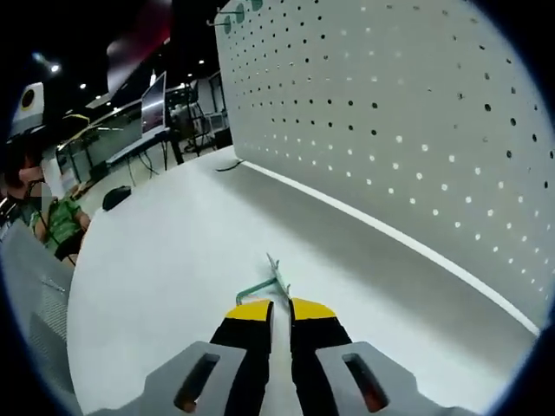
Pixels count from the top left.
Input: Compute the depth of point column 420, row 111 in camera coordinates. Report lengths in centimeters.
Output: 9.5
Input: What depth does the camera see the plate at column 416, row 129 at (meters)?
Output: 0.106
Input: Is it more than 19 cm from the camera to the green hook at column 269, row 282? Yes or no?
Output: No
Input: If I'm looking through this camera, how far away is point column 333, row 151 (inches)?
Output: 7.5
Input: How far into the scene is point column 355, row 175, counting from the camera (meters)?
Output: 0.181
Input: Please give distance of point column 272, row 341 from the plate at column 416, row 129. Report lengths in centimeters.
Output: 19.5
